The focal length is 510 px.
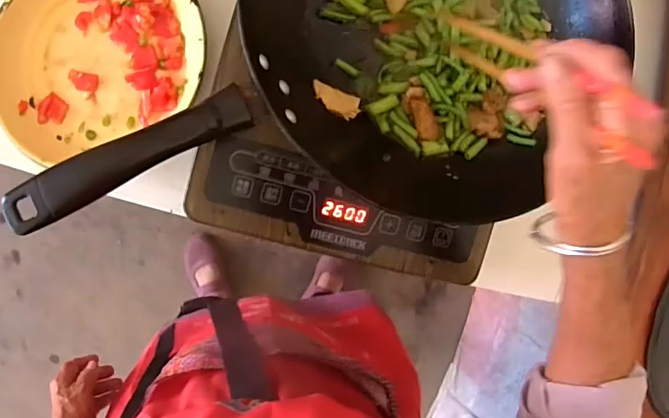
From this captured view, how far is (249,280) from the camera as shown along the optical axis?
1.186 metres

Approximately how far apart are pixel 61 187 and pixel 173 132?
0.265ft

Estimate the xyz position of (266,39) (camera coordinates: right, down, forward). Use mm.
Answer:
(-48, -121, 344)

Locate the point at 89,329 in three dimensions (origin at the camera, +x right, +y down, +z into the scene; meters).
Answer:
(-0.616, 0.315, 1.150)

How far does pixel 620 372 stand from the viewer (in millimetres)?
274

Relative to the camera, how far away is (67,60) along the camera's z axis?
1.451 ft

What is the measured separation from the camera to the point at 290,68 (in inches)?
14.45

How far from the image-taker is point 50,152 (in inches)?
17.99

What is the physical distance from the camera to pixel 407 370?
0.566m

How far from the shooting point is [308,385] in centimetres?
38.6

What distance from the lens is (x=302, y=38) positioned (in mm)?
378

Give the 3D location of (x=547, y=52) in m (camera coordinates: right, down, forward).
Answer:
(0.114, -0.081, 0.241)

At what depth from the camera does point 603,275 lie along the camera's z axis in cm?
25.9
